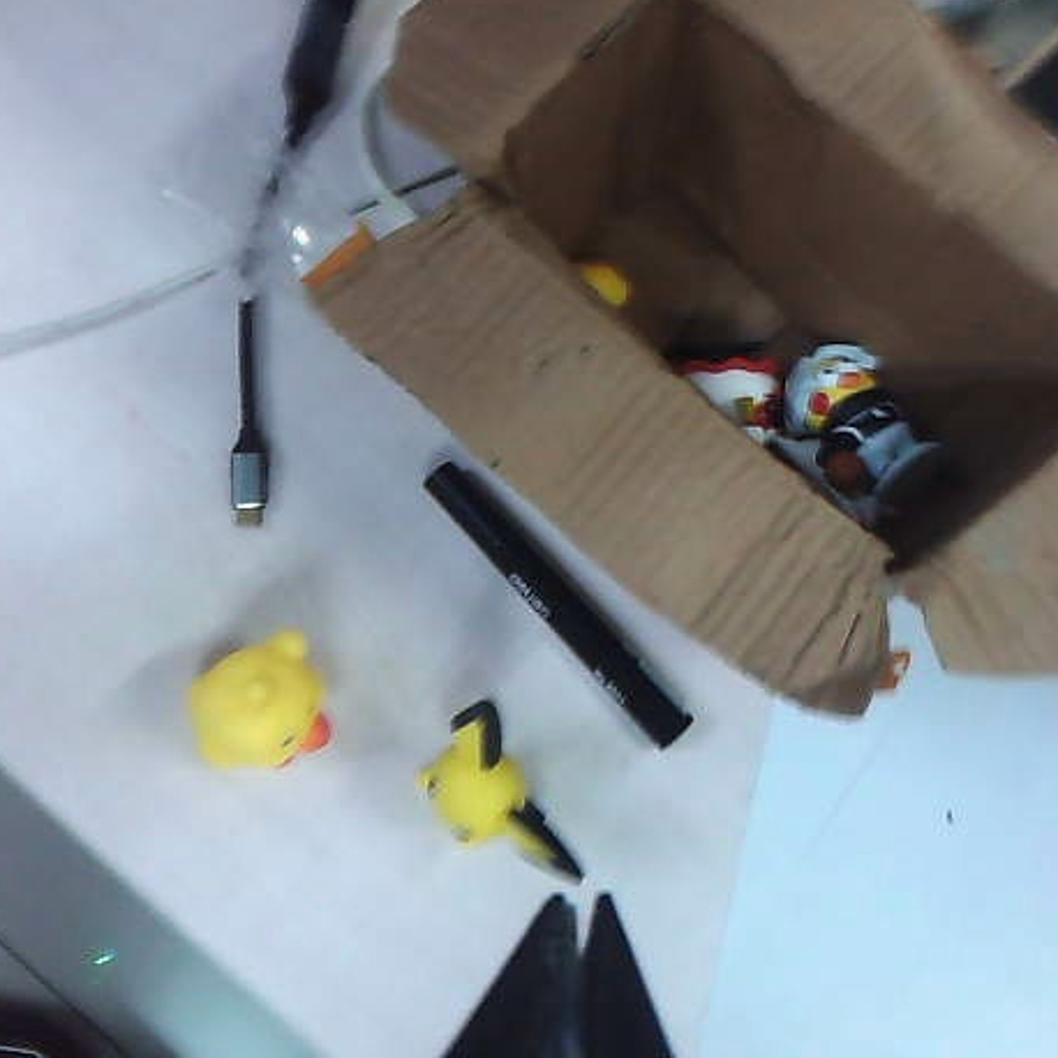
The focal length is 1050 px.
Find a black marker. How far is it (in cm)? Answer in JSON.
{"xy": [555, 599], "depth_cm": 40.1}
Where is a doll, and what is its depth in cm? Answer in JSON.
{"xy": [858, 440], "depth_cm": 39.7}
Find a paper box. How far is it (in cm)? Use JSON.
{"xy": [627, 470], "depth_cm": 31.2}
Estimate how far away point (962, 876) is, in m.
0.433
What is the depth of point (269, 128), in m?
0.445
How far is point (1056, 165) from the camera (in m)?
0.348
